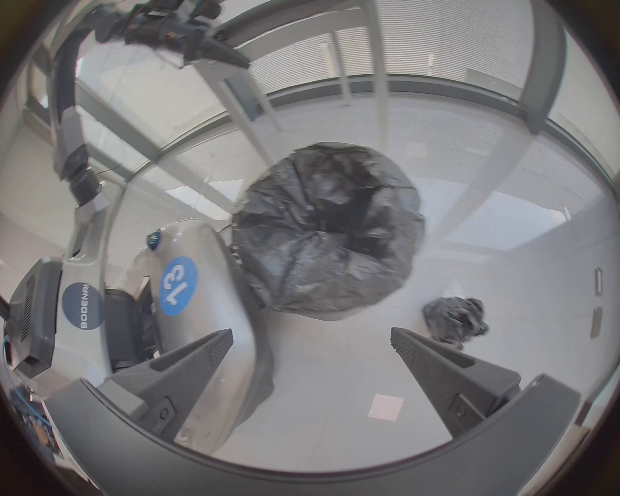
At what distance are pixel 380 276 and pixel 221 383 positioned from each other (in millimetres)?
243

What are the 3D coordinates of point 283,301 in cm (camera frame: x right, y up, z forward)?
(-2.8, -5.5, 16.7)

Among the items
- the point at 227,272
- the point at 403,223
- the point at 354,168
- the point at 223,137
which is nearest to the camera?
the point at 403,223

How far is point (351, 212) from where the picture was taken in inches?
9.11

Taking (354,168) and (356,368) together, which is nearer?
(354,168)

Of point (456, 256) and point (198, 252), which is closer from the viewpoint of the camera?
point (198, 252)

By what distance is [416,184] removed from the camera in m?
0.408

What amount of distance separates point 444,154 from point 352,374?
67.3cm

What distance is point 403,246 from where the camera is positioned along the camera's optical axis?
0.146 meters

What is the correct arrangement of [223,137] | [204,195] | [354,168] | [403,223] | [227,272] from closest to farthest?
1. [403,223]
2. [354,168]
3. [227,272]
4. [204,195]
5. [223,137]

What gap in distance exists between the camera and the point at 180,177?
34.43 inches

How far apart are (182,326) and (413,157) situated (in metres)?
0.675

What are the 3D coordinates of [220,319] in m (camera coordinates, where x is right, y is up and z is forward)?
(-0.120, -0.095, 0.195)

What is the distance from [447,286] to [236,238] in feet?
1.406

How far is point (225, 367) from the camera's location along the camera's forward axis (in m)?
0.175

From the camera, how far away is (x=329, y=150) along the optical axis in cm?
21.0

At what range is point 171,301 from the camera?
203 mm

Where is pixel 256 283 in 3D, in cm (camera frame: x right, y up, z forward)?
(-6.2, -4.0, 18.4)

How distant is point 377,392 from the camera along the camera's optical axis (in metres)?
0.287

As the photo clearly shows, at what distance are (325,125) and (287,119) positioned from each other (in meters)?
0.231

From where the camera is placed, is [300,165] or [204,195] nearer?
[300,165]

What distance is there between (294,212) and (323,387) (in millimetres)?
399

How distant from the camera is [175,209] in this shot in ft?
2.528
